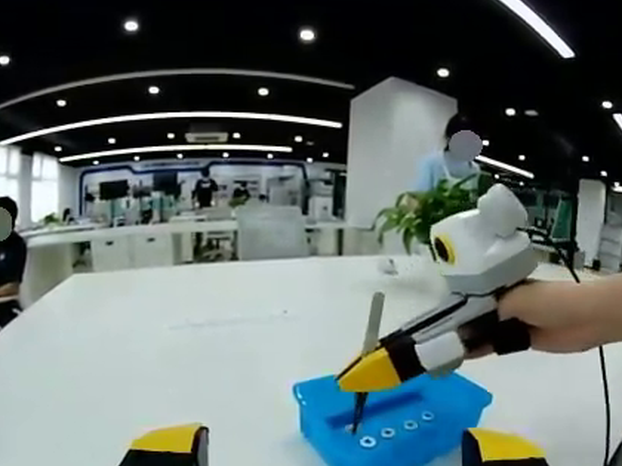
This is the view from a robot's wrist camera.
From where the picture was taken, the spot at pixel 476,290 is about 0.20 m away.
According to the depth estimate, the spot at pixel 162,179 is 5.09 m from the camera.
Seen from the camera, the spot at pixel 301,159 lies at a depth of 5.42 m.
